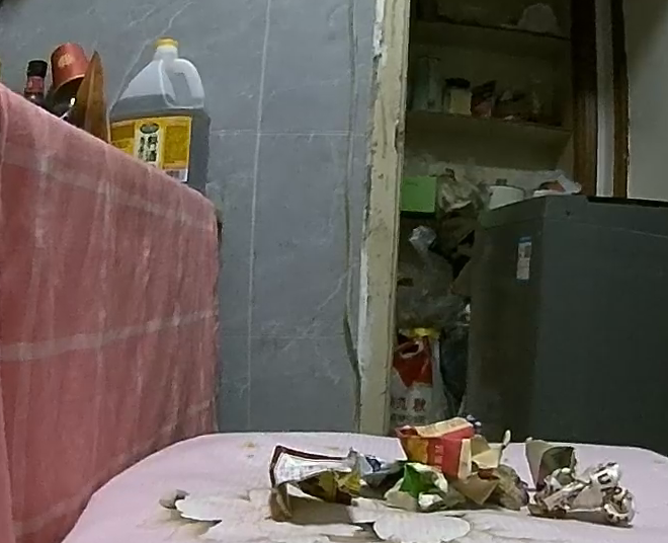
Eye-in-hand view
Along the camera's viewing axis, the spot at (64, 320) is 15 in out.
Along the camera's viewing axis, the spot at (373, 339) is 35 in out.
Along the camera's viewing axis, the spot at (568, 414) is 49 in out.
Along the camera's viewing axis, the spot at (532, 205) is 52 in out.
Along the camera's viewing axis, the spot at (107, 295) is 17 in out.
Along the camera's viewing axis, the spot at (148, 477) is 16 in out.
